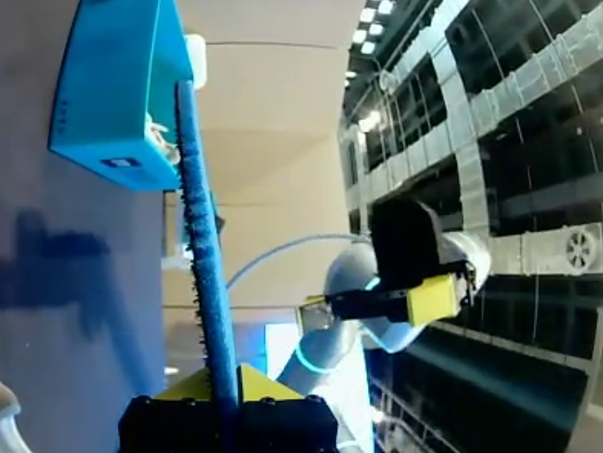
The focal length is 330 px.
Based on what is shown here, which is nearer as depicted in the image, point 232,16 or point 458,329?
point 232,16

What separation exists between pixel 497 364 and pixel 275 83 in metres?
4.914

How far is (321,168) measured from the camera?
2.724 m

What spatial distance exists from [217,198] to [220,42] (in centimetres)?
124.8

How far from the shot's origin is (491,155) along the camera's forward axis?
14.511 feet

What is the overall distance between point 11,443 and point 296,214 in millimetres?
2463

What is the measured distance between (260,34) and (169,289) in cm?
200.6

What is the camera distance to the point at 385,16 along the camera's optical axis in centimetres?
527.6

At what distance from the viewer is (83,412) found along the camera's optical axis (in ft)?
1.199

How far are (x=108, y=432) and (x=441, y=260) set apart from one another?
62.5cm

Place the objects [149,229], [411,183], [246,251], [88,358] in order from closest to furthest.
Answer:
1. [88,358]
2. [149,229]
3. [246,251]
4. [411,183]

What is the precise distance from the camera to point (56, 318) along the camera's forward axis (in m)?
0.330

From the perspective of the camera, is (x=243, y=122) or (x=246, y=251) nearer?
(x=246, y=251)

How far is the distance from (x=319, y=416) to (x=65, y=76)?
1.586ft

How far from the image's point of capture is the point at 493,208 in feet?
14.511

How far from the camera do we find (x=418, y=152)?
5.998 metres

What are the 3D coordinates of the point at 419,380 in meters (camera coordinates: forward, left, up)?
(5.725, -2.517, -2.975)

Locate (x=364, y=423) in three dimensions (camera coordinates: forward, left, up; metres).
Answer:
(1.693, -0.440, -1.165)

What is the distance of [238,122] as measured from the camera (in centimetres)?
271.8

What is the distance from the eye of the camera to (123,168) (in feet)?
1.524

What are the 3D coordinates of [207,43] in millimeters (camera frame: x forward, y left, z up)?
(2117, 639, 1403)

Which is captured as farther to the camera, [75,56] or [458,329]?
[458,329]

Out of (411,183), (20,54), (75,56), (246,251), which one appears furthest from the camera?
(411,183)
